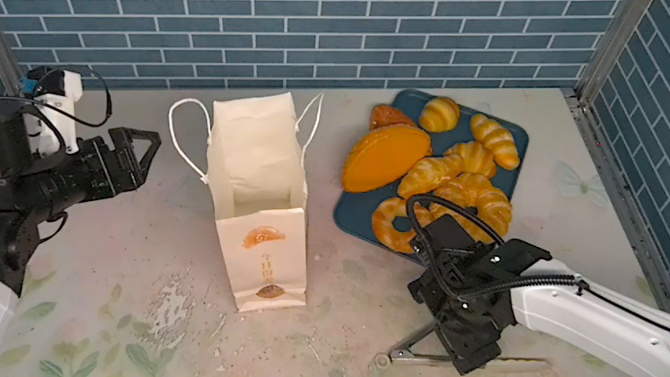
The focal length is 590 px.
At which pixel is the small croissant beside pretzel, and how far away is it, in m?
(472, 156), 1.079 m
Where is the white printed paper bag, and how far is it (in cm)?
(257, 154), 96.1 cm
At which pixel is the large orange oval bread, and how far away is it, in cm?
(379, 157), 104.9 cm
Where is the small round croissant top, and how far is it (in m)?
(440, 114), 1.157 m
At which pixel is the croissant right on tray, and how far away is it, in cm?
(500, 144), 111.7 cm
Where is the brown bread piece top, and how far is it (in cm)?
(380, 115), 116.7 cm
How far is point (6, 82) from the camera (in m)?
1.23
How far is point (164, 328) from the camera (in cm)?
91.8
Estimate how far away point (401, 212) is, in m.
1.03
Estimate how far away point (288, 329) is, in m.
0.92
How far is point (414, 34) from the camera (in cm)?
117.7
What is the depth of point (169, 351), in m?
0.89
